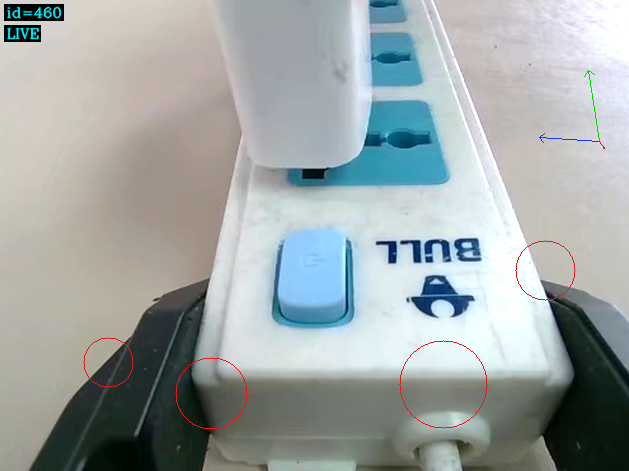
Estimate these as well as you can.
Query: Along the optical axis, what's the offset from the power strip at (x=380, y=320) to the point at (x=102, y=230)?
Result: ~6.6 cm
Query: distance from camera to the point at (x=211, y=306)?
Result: ~8.3 cm
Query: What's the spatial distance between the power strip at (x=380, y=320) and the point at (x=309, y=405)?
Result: ~1.7 cm
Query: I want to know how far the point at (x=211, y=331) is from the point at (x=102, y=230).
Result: ~8.2 cm
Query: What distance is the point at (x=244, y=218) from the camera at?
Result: ~9.8 cm
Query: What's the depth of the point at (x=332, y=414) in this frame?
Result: ~7.8 cm
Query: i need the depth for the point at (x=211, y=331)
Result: ~7.9 cm
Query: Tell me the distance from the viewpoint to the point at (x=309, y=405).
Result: ~7.7 cm
